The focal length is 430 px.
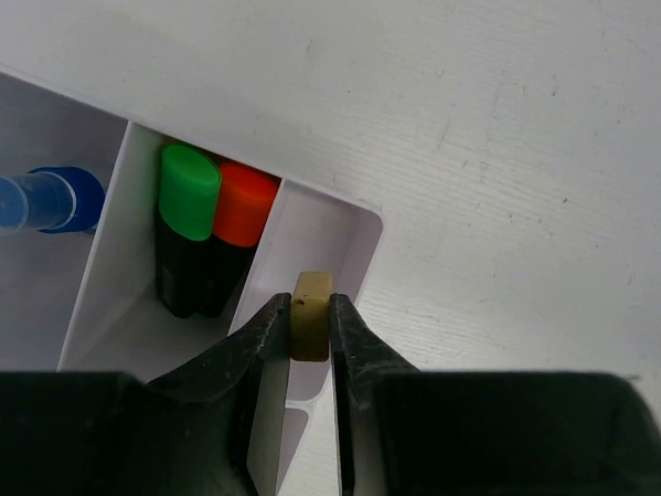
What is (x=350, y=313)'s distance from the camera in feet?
0.400

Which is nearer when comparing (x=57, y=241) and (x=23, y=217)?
(x=23, y=217)

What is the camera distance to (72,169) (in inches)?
5.84

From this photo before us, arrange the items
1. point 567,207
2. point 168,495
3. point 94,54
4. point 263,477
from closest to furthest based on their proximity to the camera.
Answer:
point 168,495 → point 263,477 → point 94,54 → point 567,207

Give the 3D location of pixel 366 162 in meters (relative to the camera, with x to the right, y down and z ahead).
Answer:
(0.021, -0.049, 0.253)

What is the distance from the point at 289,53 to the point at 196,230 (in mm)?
123

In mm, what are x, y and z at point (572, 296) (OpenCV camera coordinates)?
(153, 31, 274)

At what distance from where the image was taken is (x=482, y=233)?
0.264 m

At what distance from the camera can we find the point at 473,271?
0.268 metres

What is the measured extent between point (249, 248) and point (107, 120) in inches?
4.81

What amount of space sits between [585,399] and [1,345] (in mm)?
298

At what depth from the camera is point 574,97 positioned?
252 mm

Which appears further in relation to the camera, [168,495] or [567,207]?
[567,207]

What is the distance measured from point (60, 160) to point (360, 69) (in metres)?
0.179

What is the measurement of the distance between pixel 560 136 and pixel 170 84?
0.743 ft

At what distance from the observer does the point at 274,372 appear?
9.7cm

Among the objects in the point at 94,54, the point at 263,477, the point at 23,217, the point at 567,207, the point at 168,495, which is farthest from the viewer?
the point at 567,207

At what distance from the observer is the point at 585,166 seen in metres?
0.259

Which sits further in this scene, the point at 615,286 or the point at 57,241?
the point at 615,286

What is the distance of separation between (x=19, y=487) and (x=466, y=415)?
0.104 ft

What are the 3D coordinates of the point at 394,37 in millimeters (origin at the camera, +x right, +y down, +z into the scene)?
(36, -117, 242)

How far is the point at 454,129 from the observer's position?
252 millimetres

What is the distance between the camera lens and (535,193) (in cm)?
26.1
